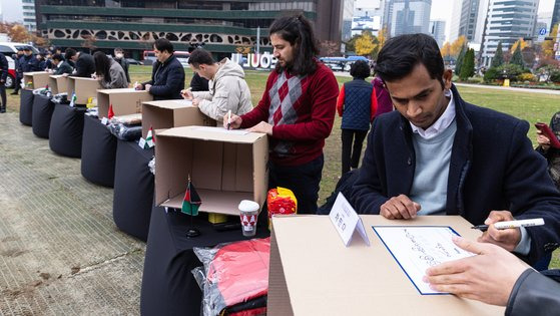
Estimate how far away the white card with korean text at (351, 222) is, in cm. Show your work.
Opposite edges: (338, 192), (368, 245)
Actual size ≈ 15.0 cm
Apparent size = √((368 - 338)² + (245 - 192)²) = 61 px
Focal length ≈ 380 px
Depth = focal length · actual size / apparent size = 380 · 15.0 / 61 = 93.4 cm
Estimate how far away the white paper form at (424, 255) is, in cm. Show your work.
Opposite edges: (372, 226), (473, 255)
Actual size ≈ 25.4 cm
Apparent size = √((473 - 372)² + (255 - 226)²) = 105 px
Depth = focal length · actual size / apparent size = 380 · 25.4 / 105 = 91.9 cm
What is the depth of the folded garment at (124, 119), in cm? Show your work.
Opposite edges: (110, 120), (142, 116)
Actual size ≈ 30.4 cm
Apparent size = √((142 - 110)² + (120 - 116)²) = 32 px
Depth = focal length · actual size / apparent size = 380 · 30.4 / 32 = 361.0 cm
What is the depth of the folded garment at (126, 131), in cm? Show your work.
Opposite edges: (107, 127), (141, 131)
Actual size ≈ 30.8 cm
Apparent size = √((141 - 107)² + (131 - 127)²) = 34 px
Depth = focal length · actual size / apparent size = 380 · 30.8 / 34 = 344.2 cm
